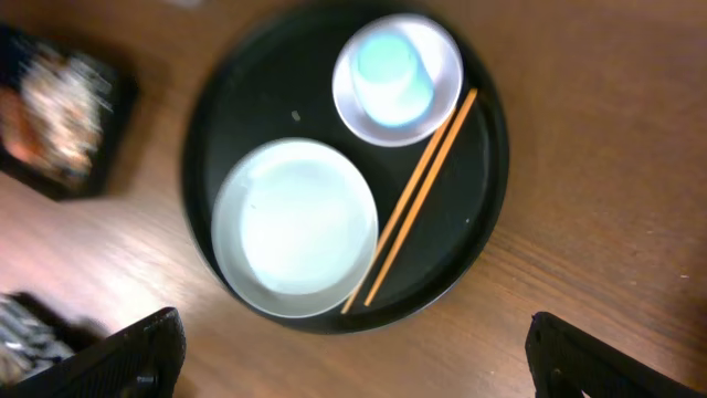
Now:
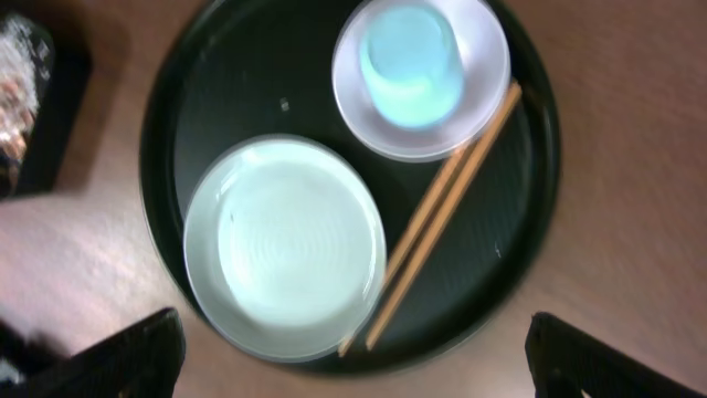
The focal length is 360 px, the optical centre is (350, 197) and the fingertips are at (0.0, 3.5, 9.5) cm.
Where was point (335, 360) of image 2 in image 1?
[338, 318]
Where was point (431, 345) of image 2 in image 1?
[416, 302]
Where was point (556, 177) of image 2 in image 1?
[507, 160]
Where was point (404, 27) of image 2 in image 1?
[382, 48]
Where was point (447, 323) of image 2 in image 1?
[429, 282]
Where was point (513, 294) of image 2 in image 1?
[478, 251]
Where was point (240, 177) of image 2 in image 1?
[260, 173]
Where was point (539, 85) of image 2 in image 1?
[487, 90]
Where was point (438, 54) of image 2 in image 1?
[407, 66]
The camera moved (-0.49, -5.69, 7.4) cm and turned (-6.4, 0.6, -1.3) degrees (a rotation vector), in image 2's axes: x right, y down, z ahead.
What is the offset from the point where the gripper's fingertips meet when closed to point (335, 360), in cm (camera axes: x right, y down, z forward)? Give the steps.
Match in image 1: (338, 318)
Lens distortion: small
Without the rotation = (338, 318) rotated by (6.4, -0.6, 1.3) degrees = (332, 274)
Disparity in y = 274 - 360 = -86 px
Pixels from centre = 274 - 197 = 77 px
Depth = (focal length × move down - pixels from centre × move ahead) / disparity = (360 × (-5.69) - 77 × 7.4) / (-86) = (-2048.4 - 569.8) / (-86) = -2618.2 / (-86) = 30.4 cm
Right of the camera = (x - centre x) × depth / focal length = (335 - 350) × 30.4 / 360 = -1.3 cm
Down from the camera = (y - centre y) × depth / focal length = (360 - 197) × 30.4 / 360 = 13.8 cm
Offset = (right, down, depth) - fingertips = (-1.3, 13.8, 30.4) - (0.0, 3.5, 9.5) = (-1.3, 10.3, 20.9) cm
Is that point where the fingertips would close? no
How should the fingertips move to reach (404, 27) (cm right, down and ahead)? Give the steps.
Match in image 1: (382, 48)
Lens distortion: small
Without the rotation = (382, 48) rotated by (6.4, -0.6, 1.3) degrees = (384, -1)
Disparity in y = -1 - 27 = -28 px
Pixels from centre = -1 - 197 = -198 px
Depth = (focal length × move down - pixels from centre × move ahead) / disparity = (360 × (-5.69) - (-198) × 7.4) / (-28) = (-2048.4 - (-1465.2)) / (-28) = -583.2 / (-28) = 20.8 cm
Right of the camera ≈ 3.2 cm
Down from the camera ≈ -9.9 cm
Offset = (right, down, depth) - fingertips = (3.2, -9.9, 20.8) - (0.0, 3.5, 9.5) = (3.2, -13.4, 11.3) cm
Is that point where the fingertips would close? no
